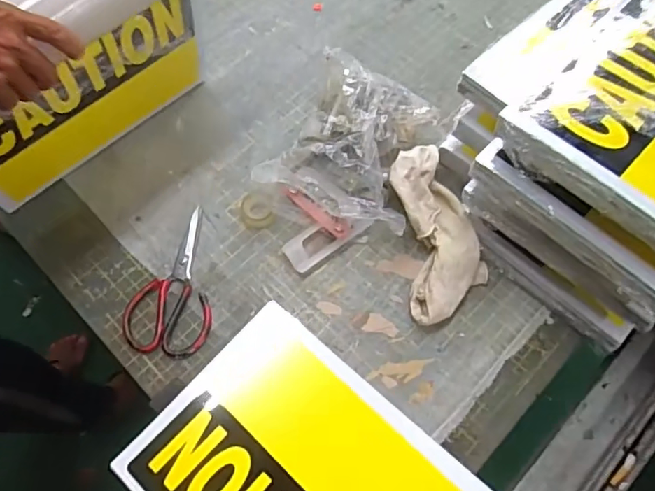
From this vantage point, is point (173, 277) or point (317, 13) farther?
point (317, 13)

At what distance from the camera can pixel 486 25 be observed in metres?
0.93

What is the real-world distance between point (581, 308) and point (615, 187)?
0.20 m

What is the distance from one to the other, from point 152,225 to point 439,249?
0.40 m

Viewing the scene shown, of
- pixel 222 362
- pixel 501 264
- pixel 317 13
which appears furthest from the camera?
pixel 317 13

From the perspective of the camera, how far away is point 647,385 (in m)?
0.64

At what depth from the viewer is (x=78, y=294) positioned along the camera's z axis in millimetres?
711

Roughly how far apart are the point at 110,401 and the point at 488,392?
1094 millimetres

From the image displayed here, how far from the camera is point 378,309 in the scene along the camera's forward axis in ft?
2.29

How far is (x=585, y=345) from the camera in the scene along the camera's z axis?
26.65 inches

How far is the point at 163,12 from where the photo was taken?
0.68m

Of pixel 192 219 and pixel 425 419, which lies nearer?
pixel 425 419

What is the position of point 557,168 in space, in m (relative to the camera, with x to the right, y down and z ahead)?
(0.231, -0.077, 0.550)

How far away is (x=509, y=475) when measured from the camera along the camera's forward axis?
0.61 metres

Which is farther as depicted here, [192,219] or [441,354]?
[192,219]

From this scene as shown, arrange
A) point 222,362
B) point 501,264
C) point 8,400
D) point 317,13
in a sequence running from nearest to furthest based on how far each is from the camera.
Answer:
point 222,362 < point 501,264 < point 8,400 < point 317,13

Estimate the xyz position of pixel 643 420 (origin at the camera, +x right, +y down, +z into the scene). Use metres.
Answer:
(0.357, 0.198, 0.621)

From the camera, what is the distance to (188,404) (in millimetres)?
613

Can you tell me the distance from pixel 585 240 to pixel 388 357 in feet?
0.86

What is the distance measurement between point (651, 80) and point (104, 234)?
69.6 centimetres

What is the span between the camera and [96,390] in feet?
4.61

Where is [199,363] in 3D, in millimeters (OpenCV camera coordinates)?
(-159, 146, 663)

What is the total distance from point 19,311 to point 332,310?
1193 millimetres
